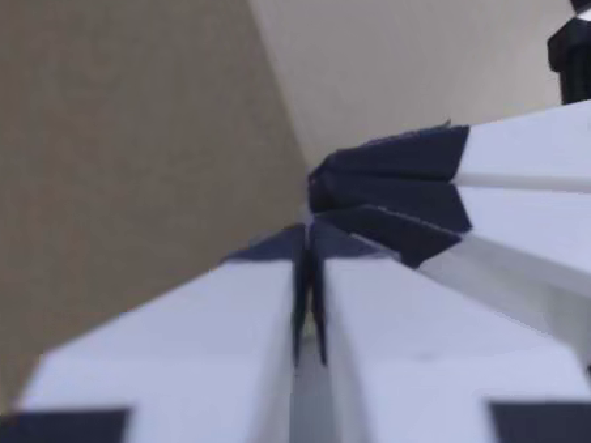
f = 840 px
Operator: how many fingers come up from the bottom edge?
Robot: two
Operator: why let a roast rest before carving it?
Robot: Resting helps the meat hold on to its juices, so less runs out when you cut it.
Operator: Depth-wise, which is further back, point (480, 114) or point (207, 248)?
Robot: Probably point (480, 114).
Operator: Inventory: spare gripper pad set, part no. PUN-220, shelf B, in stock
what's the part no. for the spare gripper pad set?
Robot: PUN-220
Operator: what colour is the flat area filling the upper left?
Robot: It's a dull brown.
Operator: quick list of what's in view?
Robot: Gripper fingers with dark tips, another white dark-tipped part at the right, a black part in the top right corner, and plain flat surfaces behind.
